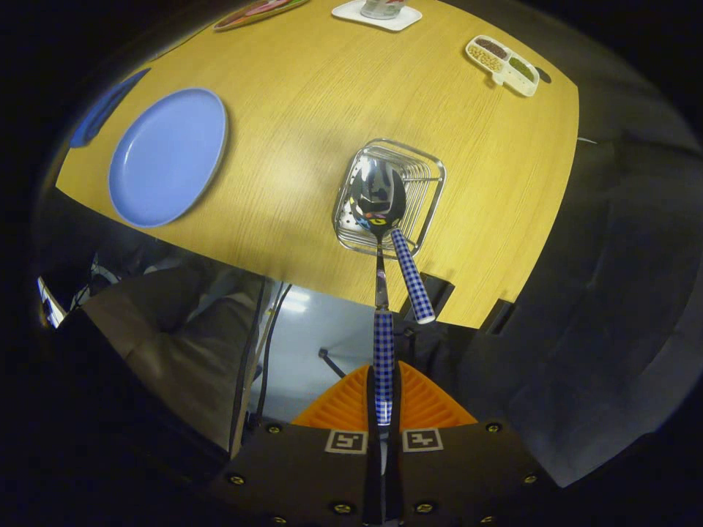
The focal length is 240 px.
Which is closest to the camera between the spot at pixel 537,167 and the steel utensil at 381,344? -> the steel utensil at 381,344
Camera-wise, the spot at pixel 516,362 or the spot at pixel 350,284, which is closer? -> the spot at pixel 350,284
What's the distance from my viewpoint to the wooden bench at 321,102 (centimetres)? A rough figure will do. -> 23 cm
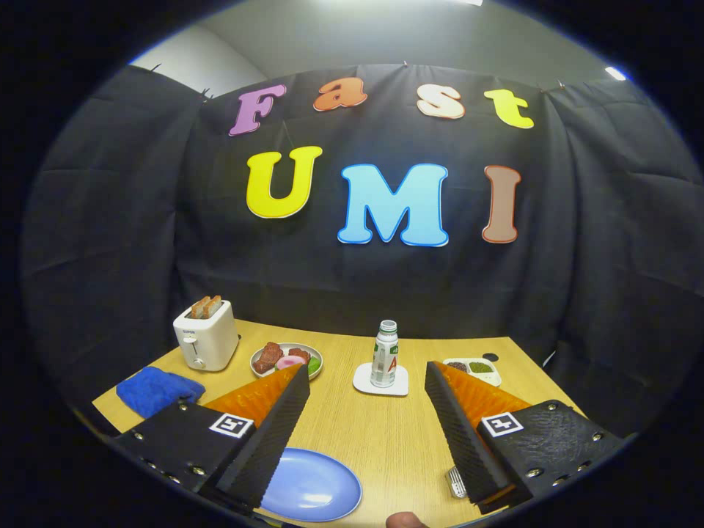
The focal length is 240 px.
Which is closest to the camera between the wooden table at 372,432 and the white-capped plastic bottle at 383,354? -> the wooden table
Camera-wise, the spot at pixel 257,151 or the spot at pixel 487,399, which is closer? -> the spot at pixel 487,399
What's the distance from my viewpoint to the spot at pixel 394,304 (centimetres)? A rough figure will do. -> 80 cm
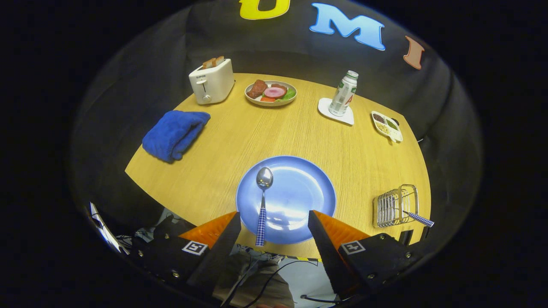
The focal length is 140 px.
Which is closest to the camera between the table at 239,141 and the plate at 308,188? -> the plate
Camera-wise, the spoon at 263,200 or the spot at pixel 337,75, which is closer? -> the spoon at 263,200
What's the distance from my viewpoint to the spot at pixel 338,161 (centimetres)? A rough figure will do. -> 35 cm
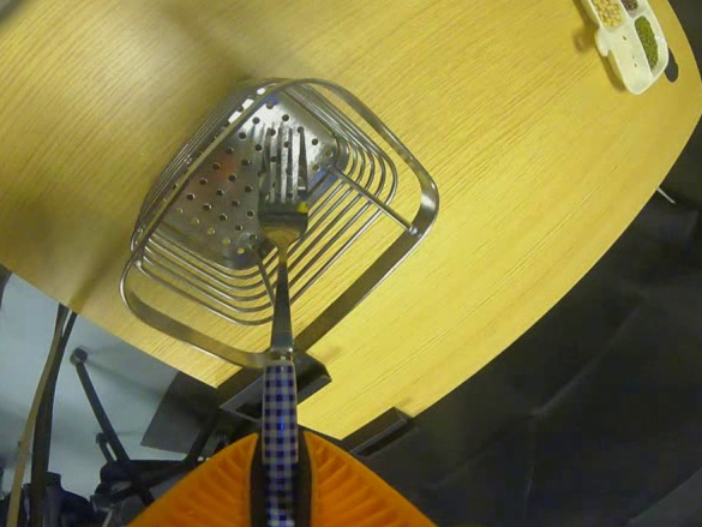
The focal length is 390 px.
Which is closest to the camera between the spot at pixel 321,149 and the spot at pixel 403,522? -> the spot at pixel 403,522
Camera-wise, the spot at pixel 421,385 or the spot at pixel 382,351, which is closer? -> the spot at pixel 382,351
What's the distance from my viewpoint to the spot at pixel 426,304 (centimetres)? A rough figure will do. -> 32 cm
